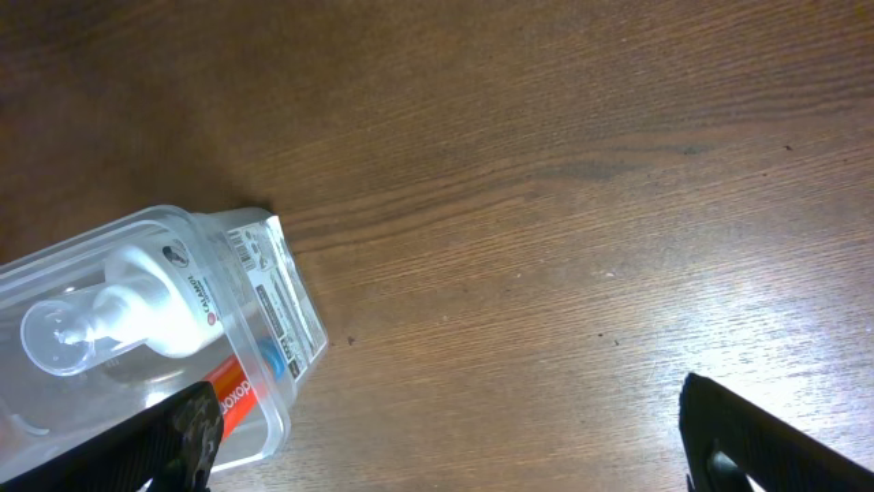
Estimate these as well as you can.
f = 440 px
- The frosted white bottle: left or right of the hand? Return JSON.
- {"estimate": "left"}
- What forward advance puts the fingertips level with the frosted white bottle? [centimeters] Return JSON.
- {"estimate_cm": 9.1}
